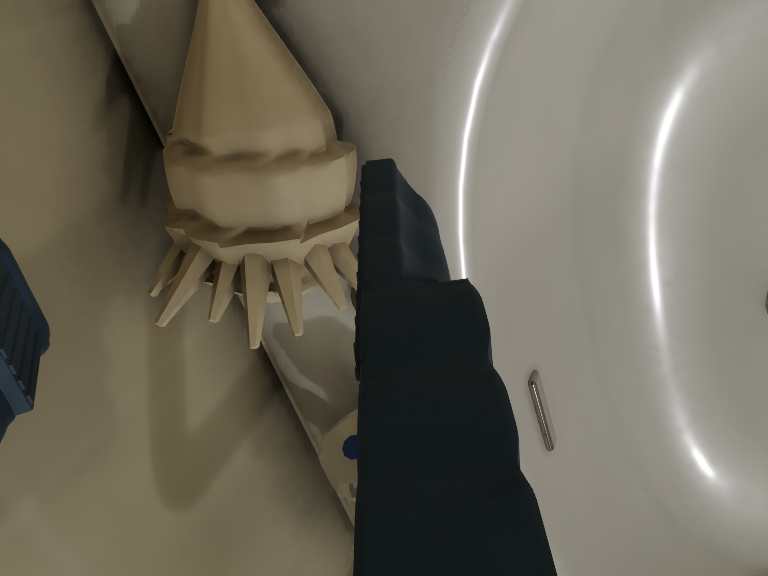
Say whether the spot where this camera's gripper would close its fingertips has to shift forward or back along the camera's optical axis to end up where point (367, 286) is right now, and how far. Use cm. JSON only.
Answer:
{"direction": "back", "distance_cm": 7.0}

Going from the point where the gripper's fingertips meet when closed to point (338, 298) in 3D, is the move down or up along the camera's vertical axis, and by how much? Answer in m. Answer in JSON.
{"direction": "down", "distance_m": 0.025}

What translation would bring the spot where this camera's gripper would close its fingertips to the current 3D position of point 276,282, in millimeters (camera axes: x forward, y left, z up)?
(49, 36, -19)

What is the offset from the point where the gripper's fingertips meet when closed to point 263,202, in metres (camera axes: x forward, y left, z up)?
(0.040, 0.039, 0.010)

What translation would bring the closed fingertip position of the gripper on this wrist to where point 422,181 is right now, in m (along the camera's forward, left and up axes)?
(0.080, -0.021, 0.024)

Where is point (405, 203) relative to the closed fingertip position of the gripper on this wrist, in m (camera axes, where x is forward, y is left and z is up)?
(-0.027, -0.010, 0.001)

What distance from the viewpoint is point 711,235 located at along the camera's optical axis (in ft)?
1.238

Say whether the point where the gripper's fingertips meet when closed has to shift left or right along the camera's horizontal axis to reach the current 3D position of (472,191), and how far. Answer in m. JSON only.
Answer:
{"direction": "right", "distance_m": 0.042}

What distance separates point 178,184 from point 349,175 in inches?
2.58

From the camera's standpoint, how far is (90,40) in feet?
0.934

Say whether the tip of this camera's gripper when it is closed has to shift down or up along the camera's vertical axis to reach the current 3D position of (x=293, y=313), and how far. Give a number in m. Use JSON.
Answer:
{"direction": "down", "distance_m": 0.031}

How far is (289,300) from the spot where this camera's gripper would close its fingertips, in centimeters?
5.9

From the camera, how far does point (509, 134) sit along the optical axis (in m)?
0.283

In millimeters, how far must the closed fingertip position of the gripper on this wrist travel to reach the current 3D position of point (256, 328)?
70

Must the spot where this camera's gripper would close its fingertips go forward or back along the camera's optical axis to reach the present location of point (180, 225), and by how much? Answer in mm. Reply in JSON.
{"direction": "forward", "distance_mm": 56}

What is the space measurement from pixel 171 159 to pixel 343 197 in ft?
0.218

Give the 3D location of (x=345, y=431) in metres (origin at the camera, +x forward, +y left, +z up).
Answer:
(0.309, 0.019, -0.069)

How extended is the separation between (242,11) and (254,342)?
0.391 feet

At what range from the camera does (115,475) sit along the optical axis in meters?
0.279

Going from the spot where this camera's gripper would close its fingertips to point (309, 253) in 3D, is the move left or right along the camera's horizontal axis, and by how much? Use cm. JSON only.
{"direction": "left", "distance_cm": 2.3}
